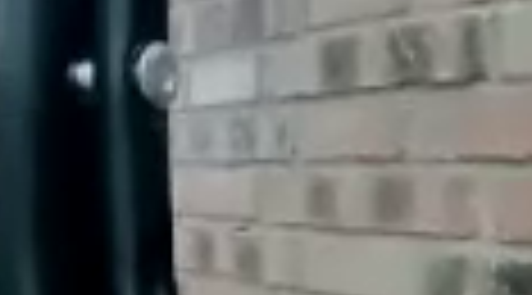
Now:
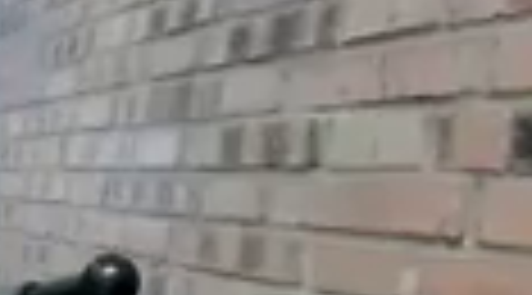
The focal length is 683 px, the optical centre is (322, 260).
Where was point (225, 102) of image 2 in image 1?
[317, 9]
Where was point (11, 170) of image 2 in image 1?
hidden
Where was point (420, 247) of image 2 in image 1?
out of view
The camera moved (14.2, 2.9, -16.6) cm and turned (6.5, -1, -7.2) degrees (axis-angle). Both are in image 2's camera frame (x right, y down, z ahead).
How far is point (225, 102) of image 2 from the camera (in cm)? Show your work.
In image 1: (317, 9)
Lens distortion: too large to triangulate
Estimated depth ~ 77.3 cm
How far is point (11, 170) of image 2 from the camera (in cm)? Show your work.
In image 1: hidden, so can't triangulate
Estimated depth ~ 124.4 cm
